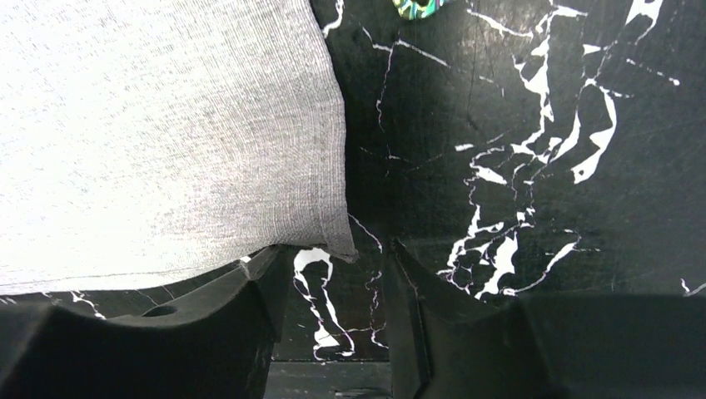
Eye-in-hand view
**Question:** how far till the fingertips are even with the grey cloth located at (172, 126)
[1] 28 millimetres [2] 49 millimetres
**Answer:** [1]

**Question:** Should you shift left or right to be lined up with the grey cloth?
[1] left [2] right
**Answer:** [1]

